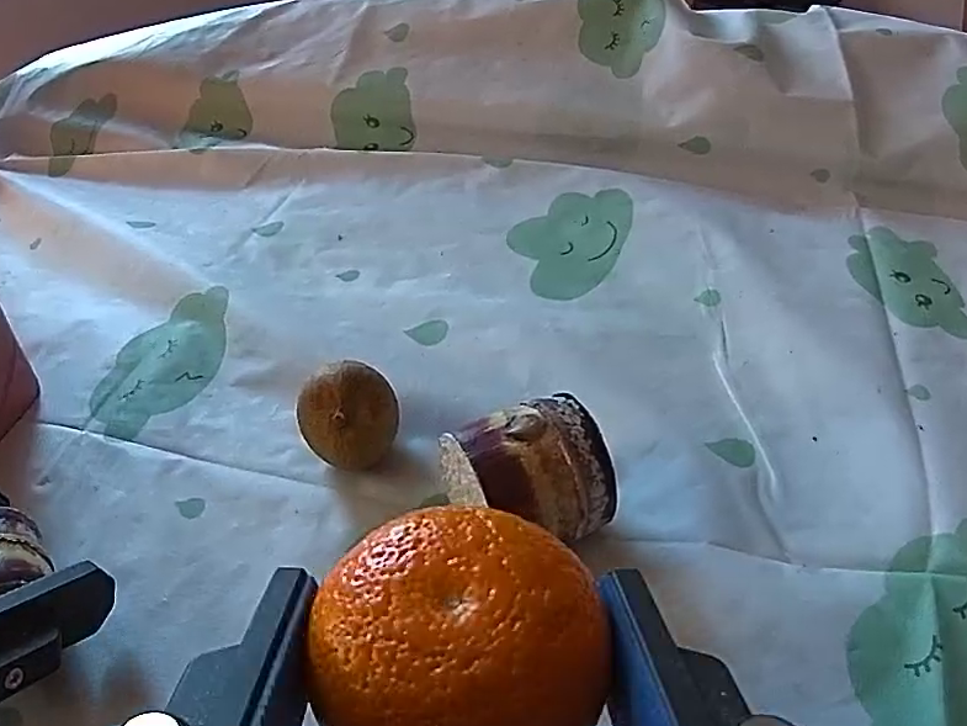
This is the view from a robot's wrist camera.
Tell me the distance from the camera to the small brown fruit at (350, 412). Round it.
about 19 centimeters
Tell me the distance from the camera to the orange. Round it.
about 9 centimeters
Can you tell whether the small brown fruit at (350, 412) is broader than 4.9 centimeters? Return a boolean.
false
